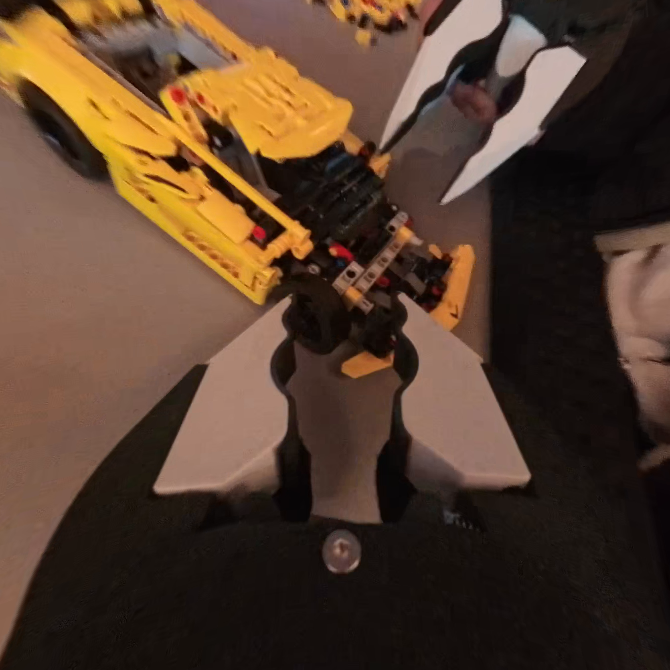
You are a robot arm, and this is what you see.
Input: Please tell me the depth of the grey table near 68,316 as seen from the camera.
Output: 159 millimeters
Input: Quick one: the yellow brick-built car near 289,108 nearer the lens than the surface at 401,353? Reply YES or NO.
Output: NO
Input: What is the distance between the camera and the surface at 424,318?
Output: 112 millimeters
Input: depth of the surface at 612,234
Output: 298 millimeters
